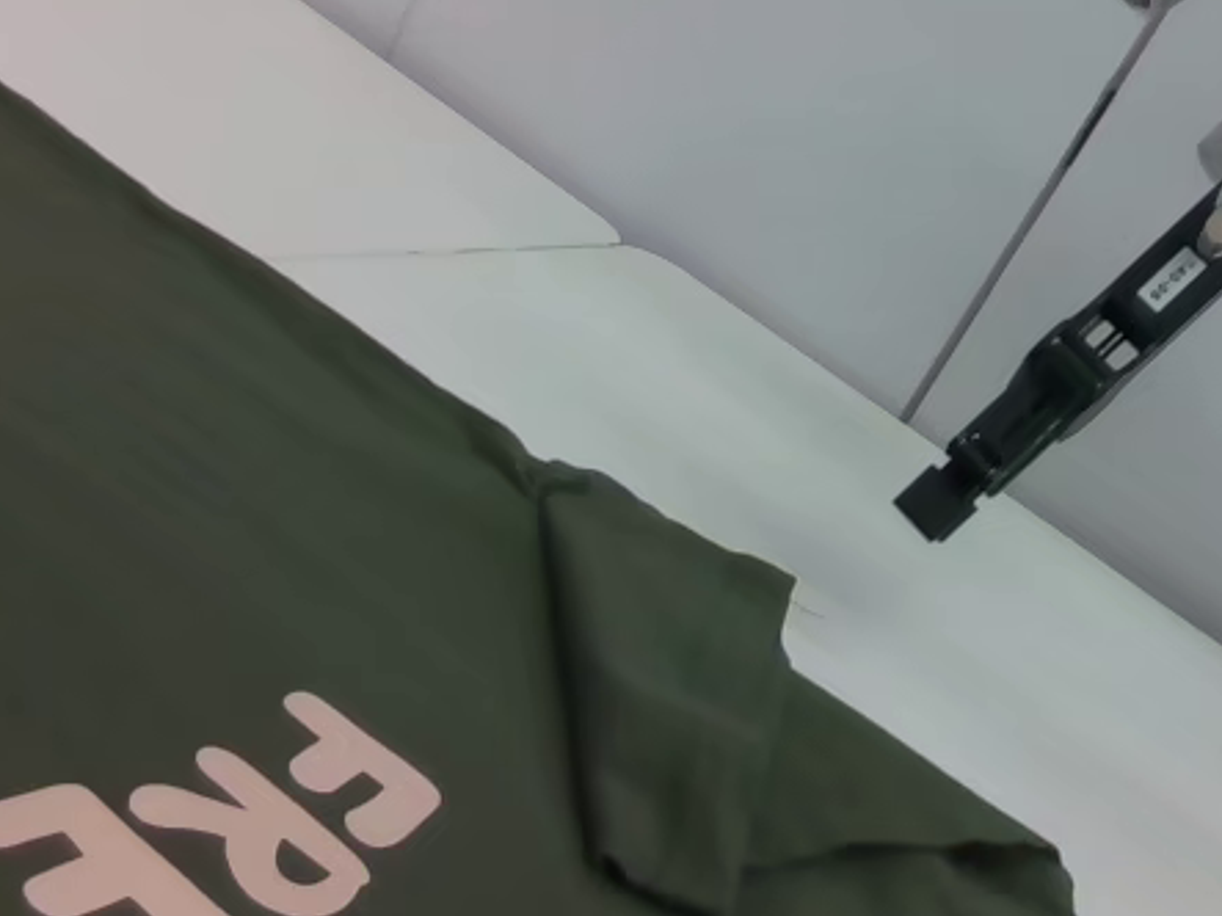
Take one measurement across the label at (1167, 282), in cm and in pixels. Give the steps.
Real span ~ 2.1 cm
Edge pixels: (1146, 304), (1196, 254)
Span in pixels = sqrt((1196 - 1146)**2 + (304 - 254)**2) = 71 px
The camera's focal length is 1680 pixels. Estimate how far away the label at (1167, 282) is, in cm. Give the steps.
Distance = focal length * real span / span in pixels = 1680 * 2.1 / 71 = 49.7 cm
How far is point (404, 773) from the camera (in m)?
0.408
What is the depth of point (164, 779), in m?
0.364
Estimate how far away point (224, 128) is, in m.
0.746
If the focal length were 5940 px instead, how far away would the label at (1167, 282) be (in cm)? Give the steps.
Distance = focal length * real span / span in pixels = 5940 * 2.1 / 71 = 175.7 cm
